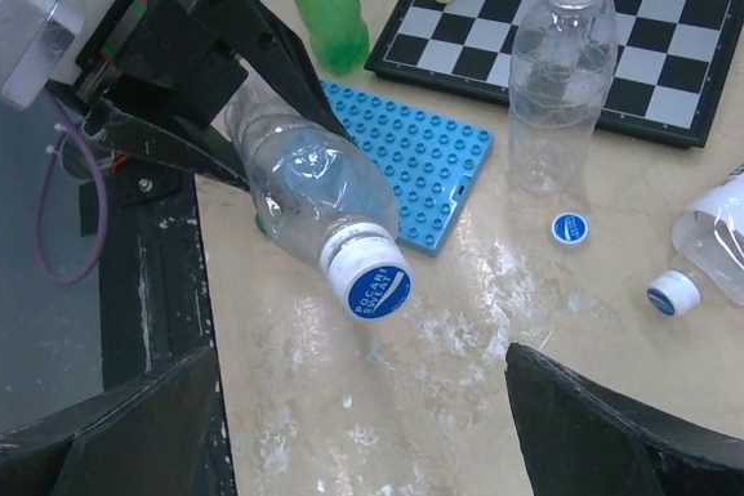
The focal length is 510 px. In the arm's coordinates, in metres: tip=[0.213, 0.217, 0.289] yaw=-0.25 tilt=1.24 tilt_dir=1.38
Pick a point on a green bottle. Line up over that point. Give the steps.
Green bottle: pixel (329, 5)
Going straight down, the gripper lands at: (426, 439)
Error right in the picture: about -0.064 m
Error up in the picture: about 0.371 m
Picture right, in the arm's axes = (cos(yaw), sin(yaw)) = (cos(-0.25), sin(-0.25)) = (0.969, -0.247)
Picture up, in the arm's axes = (-sin(yaw), cos(yaw)) = (0.247, 0.969)
Move = error right * picture right + error up * picture up = -0.064 * (0.969, -0.247) + 0.371 * (0.247, 0.969) = (0.030, 0.375) m
New position = tip + move = (0.213, 0.217) + (0.030, 0.375) = (0.243, 0.592) m
Distance to move = sqrt(0.030^2 + 0.375^2) = 0.376 m
Already lined up (within 0.02 m)? 0.376 >= 0.02, so no
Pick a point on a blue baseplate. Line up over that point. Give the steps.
Blue baseplate: pixel (428, 153)
Going straight down, the gripper lands at: (426, 439)
Error right in the picture: about 0.015 m
Error up in the picture: about 0.249 m
Picture right, in the arm's axes = (cos(yaw), sin(yaw)) = (cos(-0.25), sin(-0.25)) = (0.969, -0.247)
Picture up, in the arm's axes = (-sin(yaw), cos(yaw)) = (0.247, 0.969)
Move = error right * picture right + error up * picture up = 0.015 * (0.969, -0.247) + 0.249 * (0.247, 0.969) = (0.076, 0.238) m
New position = tip + move = (0.213, 0.217) + (0.076, 0.238) = (0.289, 0.455) m
Distance to move = sqrt(0.076^2 + 0.238^2) = 0.250 m
Already lined up (within 0.02 m)? 0.250 >= 0.02, so no
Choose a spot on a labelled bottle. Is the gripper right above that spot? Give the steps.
Labelled bottle: pixel (718, 236)
Going straight down, the gripper lands at: (426, 439)
Error right in the picture: about 0.215 m
Error up in the picture: about 0.128 m
Picture right, in the arm's axes = (cos(yaw), sin(yaw)) = (cos(-0.25), sin(-0.25)) = (0.969, -0.247)
Picture up, in the arm's axes = (-sin(yaw), cos(yaw)) = (0.247, 0.969)
Move = error right * picture right + error up * picture up = 0.215 * (0.969, -0.247) + 0.128 * (0.247, 0.969) = (0.240, 0.071) m
New position = tip + move = (0.213, 0.217) + (0.240, 0.071) = (0.453, 0.288) m
Distance to move = sqrt(0.240^2 + 0.071^2) = 0.250 m
Lined up (within 0.02 m)? 0.250 >= 0.02, so no
